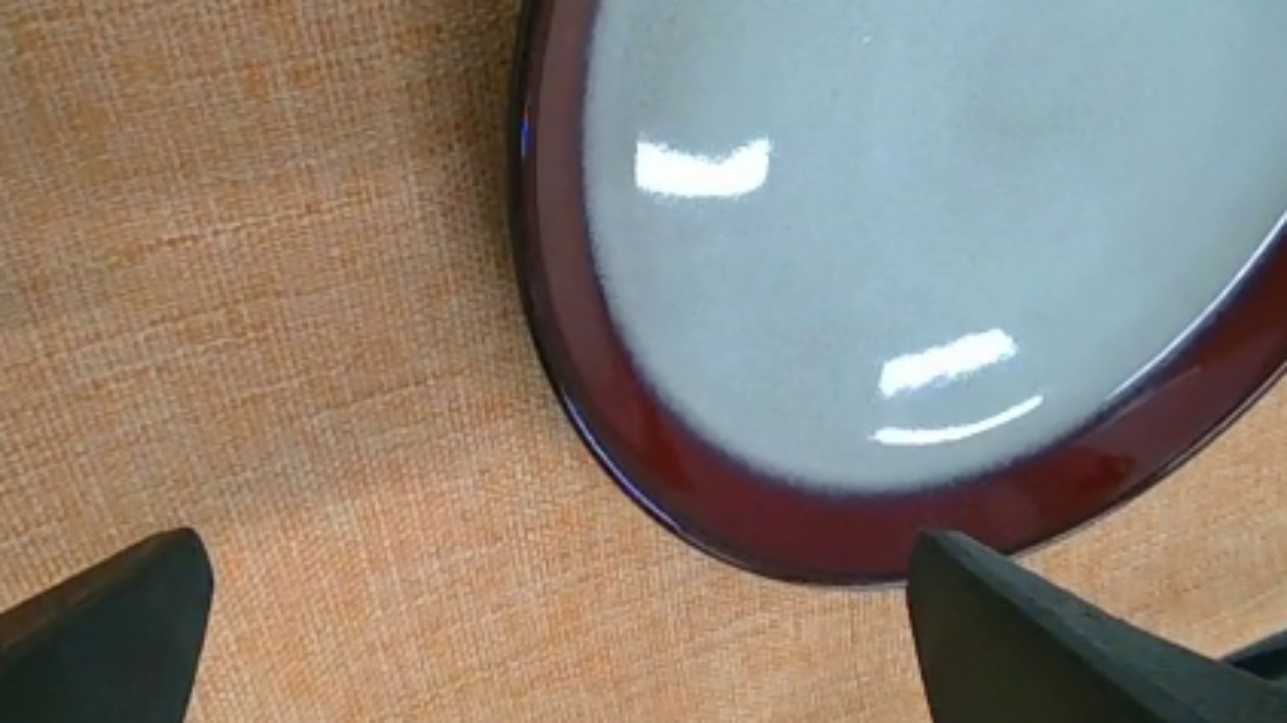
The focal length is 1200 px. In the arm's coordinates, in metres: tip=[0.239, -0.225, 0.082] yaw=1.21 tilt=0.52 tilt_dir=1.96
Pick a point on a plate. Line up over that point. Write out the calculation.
Plate: pixel (1007, 35)
Going straight down, the gripper lands at: (412, 345)
Offset right in the image: about 0.104 m
Offset up in the image: about 0.044 m
Image right, in the arm's axes = (cos(yaw), sin(yaw)) = (cos(1.21), sin(1.21)) = (0.353, 0.936)
Image up, in the arm's axes = (-sin(yaw), cos(yaw)) = (-0.936, 0.353)
Move = offset right * image right + offset up * image up = 0.104 * (0.353, 0.936) + 0.044 * (-0.936, 0.353) = (-0.004, 0.113) m
Target = tip + move = (0.239, -0.225) + (-0.004, 0.113) = (0.235, -0.112) m
Distance to move = sqrt((-0.004)^2 + 0.113^2) = 0.113 m
Already lined up (within 0.02 m)? 0.113 >= 0.02, so no
